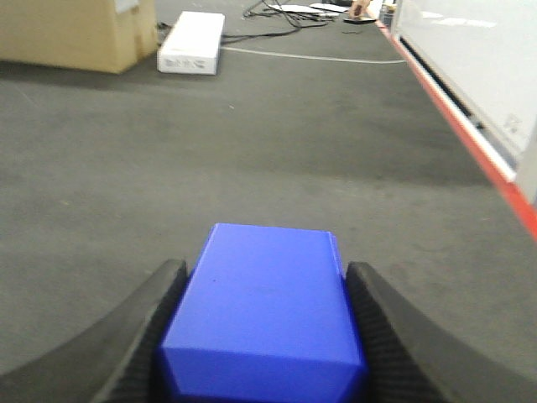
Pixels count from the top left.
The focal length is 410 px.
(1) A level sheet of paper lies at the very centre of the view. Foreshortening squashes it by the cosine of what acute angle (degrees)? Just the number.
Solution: 56
